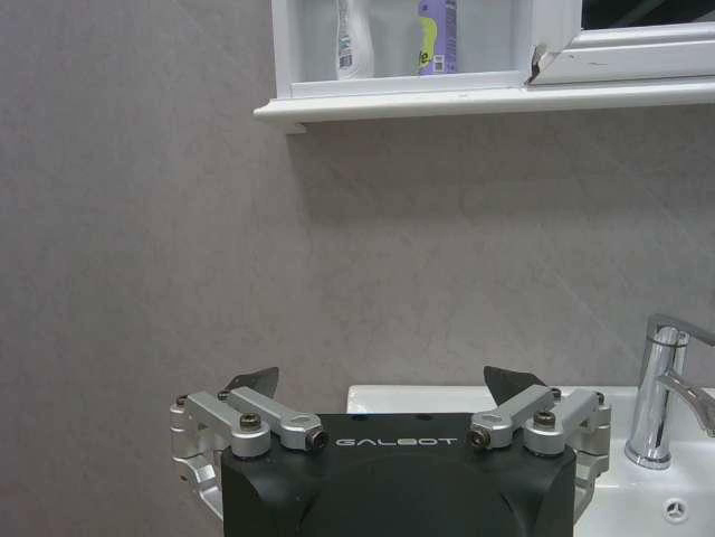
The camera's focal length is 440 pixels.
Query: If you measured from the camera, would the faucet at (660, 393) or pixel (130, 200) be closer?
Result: The faucet at (660, 393).
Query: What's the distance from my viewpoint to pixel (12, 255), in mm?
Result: 686 mm.
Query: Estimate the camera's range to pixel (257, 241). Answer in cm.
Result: 63.8 cm.
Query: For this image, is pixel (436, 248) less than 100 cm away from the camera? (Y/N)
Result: Y.
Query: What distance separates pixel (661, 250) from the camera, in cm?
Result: 58.1 cm.
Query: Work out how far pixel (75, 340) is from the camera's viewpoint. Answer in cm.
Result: 70.2 cm.
